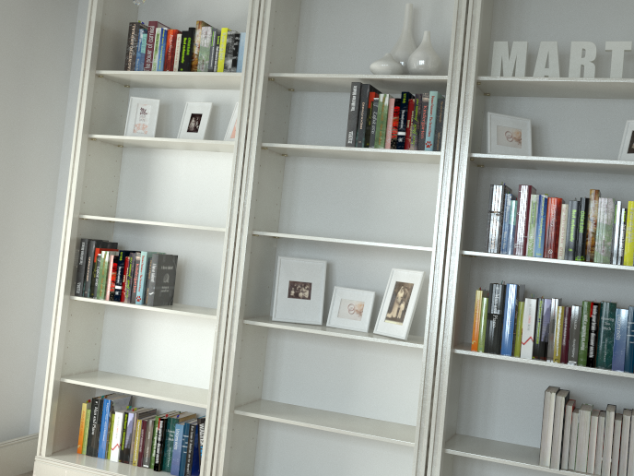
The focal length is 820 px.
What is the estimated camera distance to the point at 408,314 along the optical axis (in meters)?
3.55

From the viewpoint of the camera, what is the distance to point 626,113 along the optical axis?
3.49m

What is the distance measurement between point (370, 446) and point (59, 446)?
5.22ft

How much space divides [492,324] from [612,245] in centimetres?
57

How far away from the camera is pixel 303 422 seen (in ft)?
11.9

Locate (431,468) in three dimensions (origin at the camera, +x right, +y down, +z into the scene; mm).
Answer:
(467, 933, 3360)

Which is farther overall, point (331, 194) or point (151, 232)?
point (151, 232)

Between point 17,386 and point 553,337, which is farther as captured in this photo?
point 17,386

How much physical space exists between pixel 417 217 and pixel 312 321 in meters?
0.69

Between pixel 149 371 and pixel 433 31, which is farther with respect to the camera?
pixel 149 371

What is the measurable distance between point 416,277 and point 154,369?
5.09ft

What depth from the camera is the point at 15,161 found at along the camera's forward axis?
168 inches

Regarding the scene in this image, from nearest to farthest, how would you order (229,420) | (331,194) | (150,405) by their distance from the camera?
(229,420), (331,194), (150,405)

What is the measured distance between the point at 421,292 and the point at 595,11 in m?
1.48

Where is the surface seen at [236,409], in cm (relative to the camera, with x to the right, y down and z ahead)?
(-37, 78, 377)

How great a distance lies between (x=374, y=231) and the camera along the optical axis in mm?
3886

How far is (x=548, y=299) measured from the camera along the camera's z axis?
10.8 feet

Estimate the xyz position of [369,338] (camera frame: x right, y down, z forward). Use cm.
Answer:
(22, 43, 353)

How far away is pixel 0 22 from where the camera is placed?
406 cm

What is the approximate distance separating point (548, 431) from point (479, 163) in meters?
1.16

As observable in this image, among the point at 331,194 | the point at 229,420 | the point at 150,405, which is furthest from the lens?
the point at 150,405

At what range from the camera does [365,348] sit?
3879 mm

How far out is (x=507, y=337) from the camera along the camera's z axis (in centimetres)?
334
